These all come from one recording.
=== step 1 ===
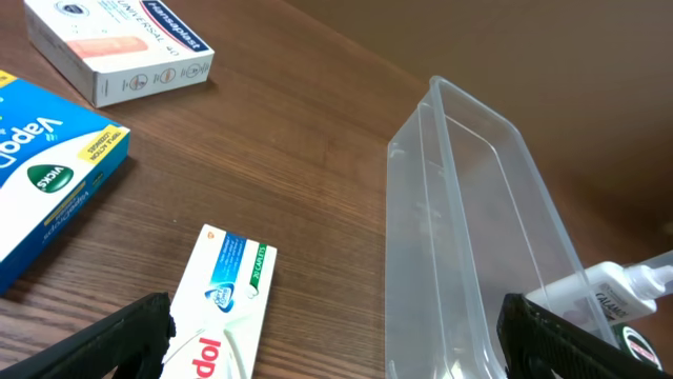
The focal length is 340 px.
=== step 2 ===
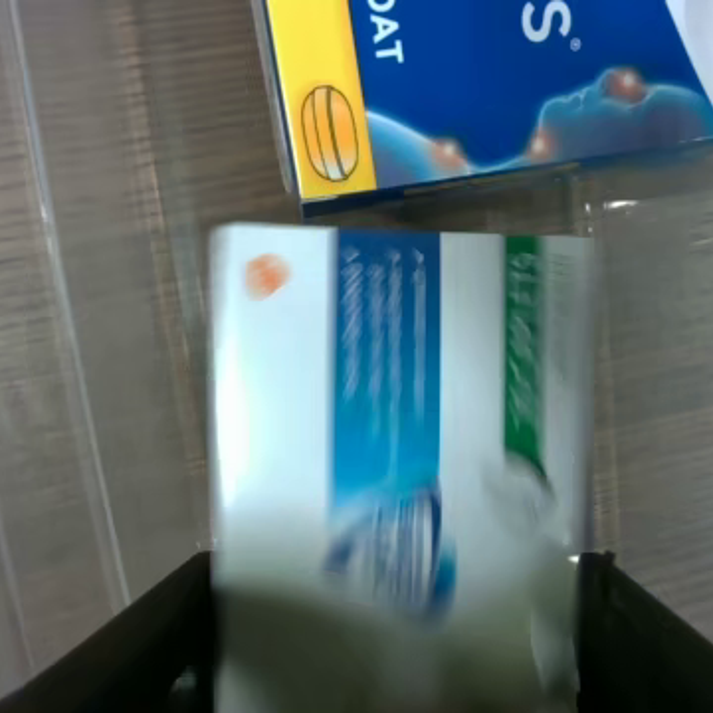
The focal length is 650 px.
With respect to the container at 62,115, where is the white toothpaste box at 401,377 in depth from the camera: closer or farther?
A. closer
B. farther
A. closer
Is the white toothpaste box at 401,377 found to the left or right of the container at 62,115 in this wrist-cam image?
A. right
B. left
A. right
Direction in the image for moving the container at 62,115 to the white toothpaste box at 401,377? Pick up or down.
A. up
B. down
B. down
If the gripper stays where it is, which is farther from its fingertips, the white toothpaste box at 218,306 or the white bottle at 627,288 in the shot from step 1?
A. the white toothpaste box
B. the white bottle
B. the white bottle
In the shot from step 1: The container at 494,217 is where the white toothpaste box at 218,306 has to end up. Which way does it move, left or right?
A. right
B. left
A. right
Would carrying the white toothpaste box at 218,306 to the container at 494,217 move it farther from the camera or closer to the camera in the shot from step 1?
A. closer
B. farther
B. farther
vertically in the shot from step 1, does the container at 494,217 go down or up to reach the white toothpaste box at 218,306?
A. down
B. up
A. down
